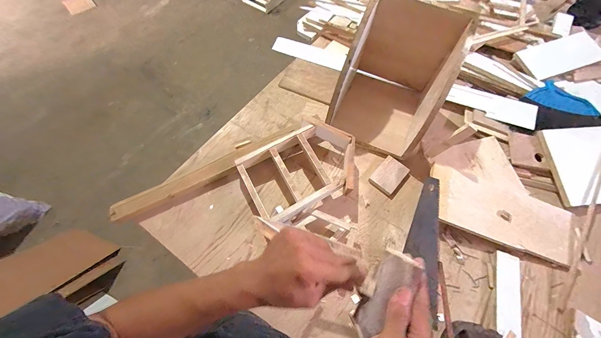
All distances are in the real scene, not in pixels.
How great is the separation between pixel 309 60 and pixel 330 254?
3.063ft

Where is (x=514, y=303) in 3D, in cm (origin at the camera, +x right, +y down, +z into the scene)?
(54.6, 34.2, 65.0)

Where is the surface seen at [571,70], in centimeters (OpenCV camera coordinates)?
(108.9, -39.6, 102.4)

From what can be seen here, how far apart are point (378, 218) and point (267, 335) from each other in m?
0.445

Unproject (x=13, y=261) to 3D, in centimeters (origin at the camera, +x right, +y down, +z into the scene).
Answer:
(-126.2, 40.5, 112.2)

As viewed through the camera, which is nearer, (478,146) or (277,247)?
(277,247)

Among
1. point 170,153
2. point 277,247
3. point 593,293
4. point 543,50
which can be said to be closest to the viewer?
point 277,247

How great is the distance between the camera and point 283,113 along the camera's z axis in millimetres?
930

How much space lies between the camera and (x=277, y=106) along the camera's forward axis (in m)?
0.944

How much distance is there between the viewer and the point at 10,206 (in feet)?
4.200

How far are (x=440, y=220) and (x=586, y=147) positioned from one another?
60.0cm

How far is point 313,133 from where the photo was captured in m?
0.801

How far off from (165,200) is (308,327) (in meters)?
0.525

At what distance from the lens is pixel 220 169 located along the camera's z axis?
0.773m

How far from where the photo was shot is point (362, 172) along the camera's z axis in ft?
2.716

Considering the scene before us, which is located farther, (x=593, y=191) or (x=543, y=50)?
(x=543, y=50)

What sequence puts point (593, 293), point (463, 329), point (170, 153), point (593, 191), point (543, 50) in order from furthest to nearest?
point (170, 153) → point (543, 50) → point (593, 191) → point (593, 293) → point (463, 329)

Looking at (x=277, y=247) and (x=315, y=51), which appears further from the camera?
(x=315, y=51)

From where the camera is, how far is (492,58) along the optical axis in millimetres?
1040

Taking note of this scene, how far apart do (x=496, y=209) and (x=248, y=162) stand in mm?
726

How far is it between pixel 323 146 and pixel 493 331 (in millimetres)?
661

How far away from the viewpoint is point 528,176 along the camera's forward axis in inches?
32.10

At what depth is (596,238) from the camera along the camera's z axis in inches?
29.39
